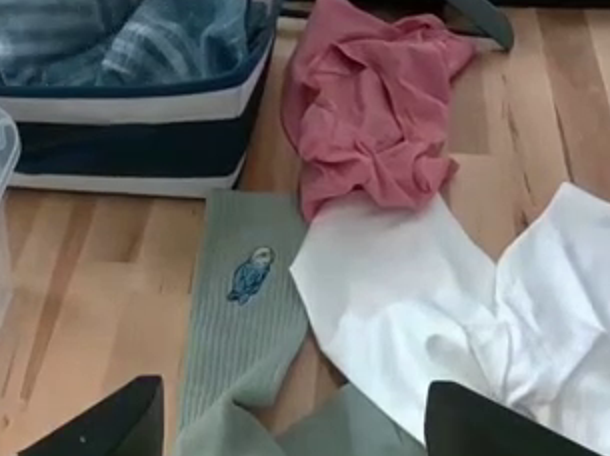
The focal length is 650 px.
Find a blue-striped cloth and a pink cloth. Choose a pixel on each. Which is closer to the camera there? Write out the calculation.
Blue-striped cloth: at (29, 23), depth ≈ 41.6 cm
Pink cloth: at (375, 69), depth ≈ 54.9 cm
Comparison: 41.6 < 54.9
Answer: blue-striped cloth
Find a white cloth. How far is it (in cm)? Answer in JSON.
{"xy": [585, 331], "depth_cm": 40.4}
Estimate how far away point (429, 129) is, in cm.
51.2
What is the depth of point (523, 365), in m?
0.368
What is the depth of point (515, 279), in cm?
43.9
